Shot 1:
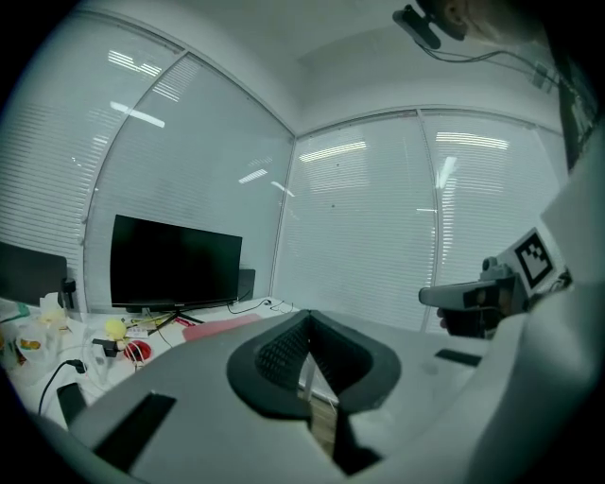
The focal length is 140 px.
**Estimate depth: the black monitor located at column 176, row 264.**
About 50.1 centimetres

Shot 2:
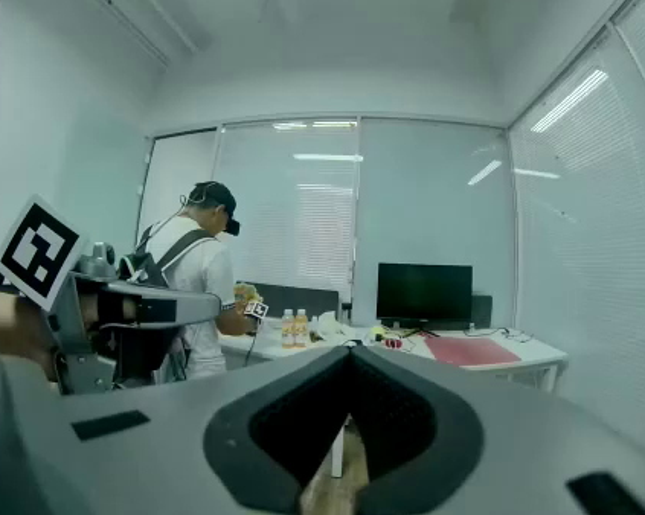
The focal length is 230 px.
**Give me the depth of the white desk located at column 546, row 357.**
About 67.8 centimetres

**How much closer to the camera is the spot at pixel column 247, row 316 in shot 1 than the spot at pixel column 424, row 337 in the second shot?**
23.8 centimetres

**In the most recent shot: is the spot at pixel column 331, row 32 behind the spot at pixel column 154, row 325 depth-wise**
Yes

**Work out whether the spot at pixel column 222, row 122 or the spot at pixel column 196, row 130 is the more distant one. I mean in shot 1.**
The spot at pixel column 222, row 122

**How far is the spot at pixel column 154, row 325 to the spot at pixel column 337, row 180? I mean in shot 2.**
About 120.6 centimetres

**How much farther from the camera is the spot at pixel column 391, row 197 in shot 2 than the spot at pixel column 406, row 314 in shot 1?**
51.0 centimetres

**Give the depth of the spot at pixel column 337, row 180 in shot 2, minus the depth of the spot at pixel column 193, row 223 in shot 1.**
56.0 centimetres

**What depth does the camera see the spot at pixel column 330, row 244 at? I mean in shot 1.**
About 93.3 centimetres

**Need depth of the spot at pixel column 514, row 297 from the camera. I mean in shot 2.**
About 96.1 centimetres

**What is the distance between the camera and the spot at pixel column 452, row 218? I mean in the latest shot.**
About 103.8 centimetres

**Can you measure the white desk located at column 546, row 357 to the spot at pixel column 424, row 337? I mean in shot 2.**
About 55.8 centimetres

